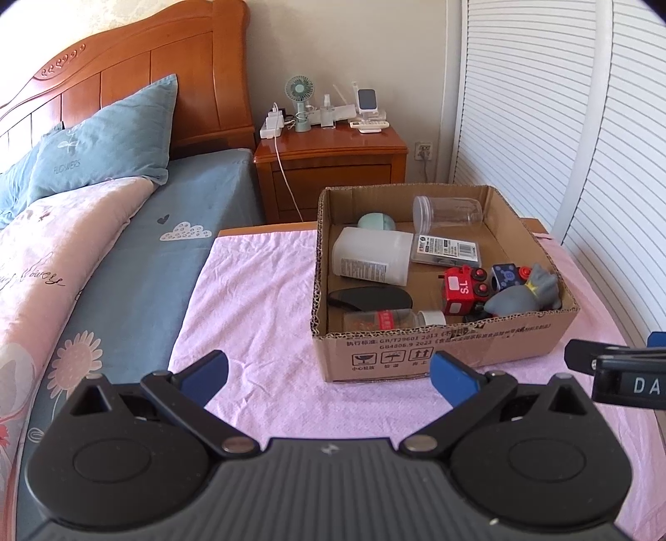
Q: For a person facing the camera, which one is on their right, the blue block at pixel (506, 276) or the white jar at pixel (373, 256)?
A: the white jar
Q: Which direction, as seen by the camera, would carry the blue block at pixel (506, 276) toward the small spice bottle at pixel (387, 319) rather than away from it: right or left?
A: left
